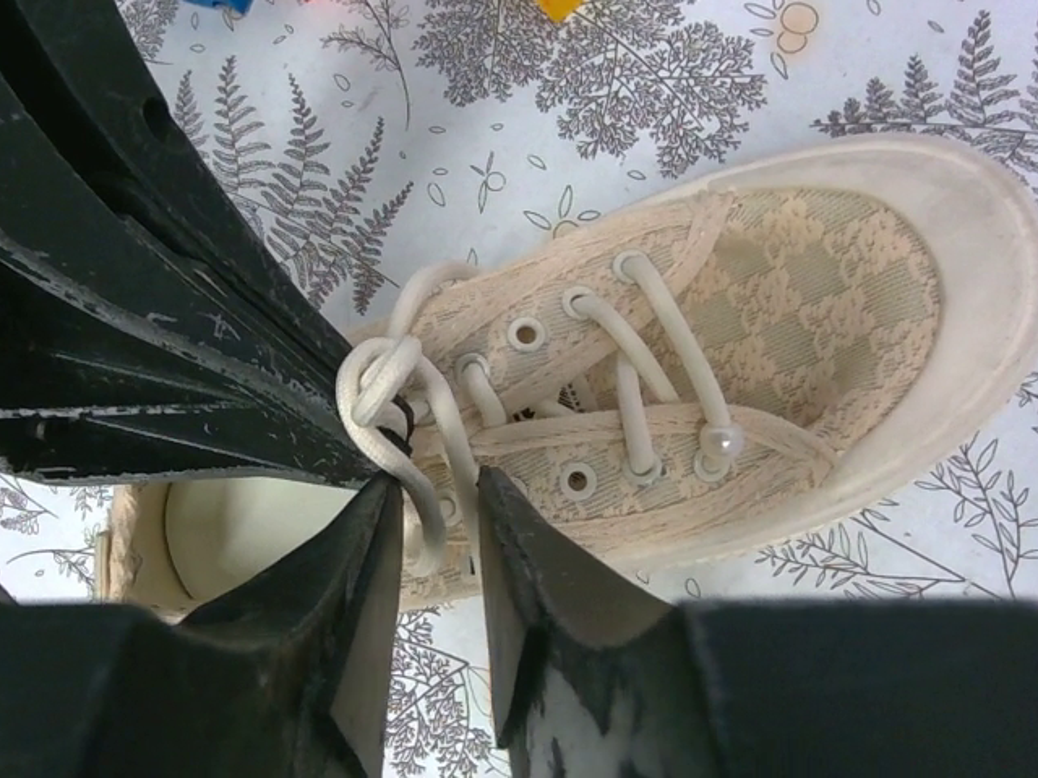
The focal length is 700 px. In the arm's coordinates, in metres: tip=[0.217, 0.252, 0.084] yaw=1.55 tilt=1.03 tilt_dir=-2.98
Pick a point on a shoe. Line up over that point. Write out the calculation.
Shoe: at (735, 357)
Spot straight below the gripper: (512, 484)
Error right in the picture ≈ 0.065 m
Error up in the picture ≈ 0.031 m
Picture right, in the arm's axes = (cos(yaw), sin(yaw)) = (cos(1.55), sin(1.55)) = (0.021, 1.000)
Picture up, in the arm's axes = (-sin(yaw), cos(yaw)) = (-1.000, 0.021)
Move = error right * picture right + error up * picture up = 0.065 * (0.021, 1.000) + 0.031 * (-1.000, 0.021) = (-0.030, 0.066) m
Goal = tip + move = (0.217, 0.252) + (-0.030, 0.066) = (0.187, 0.318) m
Distance to move = sqrt((-0.030)^2 + 0.066^2) = 0.072 m
Lined up before the move (within 0.02 m)? 0.072 >= 0.02, so no
